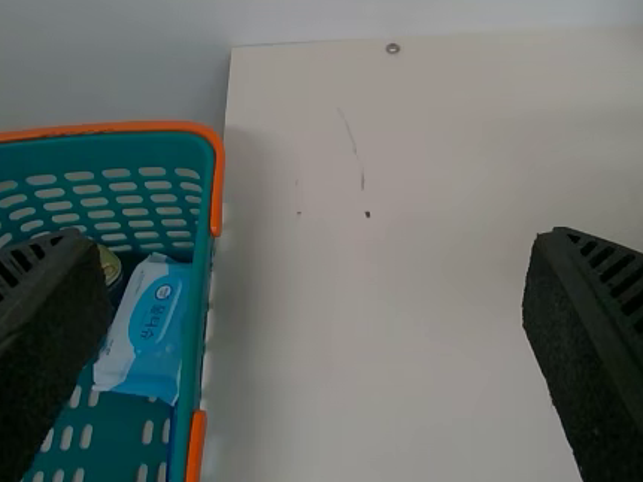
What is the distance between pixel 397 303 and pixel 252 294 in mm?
112

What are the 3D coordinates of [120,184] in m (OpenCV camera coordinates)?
(-0.185, -0.053, 0.546)

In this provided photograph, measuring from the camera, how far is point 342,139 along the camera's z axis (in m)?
0.530

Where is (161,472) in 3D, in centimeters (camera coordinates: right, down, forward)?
(-13.6, 19.7, 52.3)

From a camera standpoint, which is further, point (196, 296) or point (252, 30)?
point (252, 30)

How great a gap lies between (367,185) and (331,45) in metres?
0.183

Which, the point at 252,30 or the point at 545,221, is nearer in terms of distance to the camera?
the point at 545,221

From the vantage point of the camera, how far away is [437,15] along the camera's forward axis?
57.2cm

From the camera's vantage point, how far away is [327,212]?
490mm

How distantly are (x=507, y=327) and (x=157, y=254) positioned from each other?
0.353 m

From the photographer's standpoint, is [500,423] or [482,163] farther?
[482,163]

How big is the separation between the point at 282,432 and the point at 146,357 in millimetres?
184

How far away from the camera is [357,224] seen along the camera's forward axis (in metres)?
0.483

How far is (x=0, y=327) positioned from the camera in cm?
8.7

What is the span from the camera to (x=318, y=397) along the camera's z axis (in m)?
0.416

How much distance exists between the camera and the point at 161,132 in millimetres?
492

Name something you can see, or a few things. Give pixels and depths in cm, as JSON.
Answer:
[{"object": "white-blue packet", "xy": [152, 330], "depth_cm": 54.5}]

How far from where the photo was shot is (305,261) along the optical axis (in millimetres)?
469
